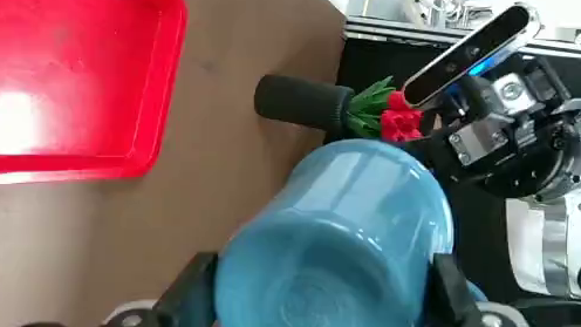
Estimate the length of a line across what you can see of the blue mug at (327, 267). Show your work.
True size ≈ 5.8 cm
Endpoints: (232, 238), (424, 297)
Size in pixels = sqrt((424 - 232)^2 + (297 - 238)^2) = 201 px
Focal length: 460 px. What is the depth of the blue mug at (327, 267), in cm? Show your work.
Distance from the camera = focal length * true size / size in pixels = 460 * 5.8 / 201 = 13.3 cm
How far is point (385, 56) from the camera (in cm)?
129.6
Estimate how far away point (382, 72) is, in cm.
129.2
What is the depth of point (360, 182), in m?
0.15
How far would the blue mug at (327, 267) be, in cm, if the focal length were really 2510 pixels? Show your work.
Distance from the camera = focal length * true size / size in pixels = 2510 * 5.8 / 201 = 72.4 cm
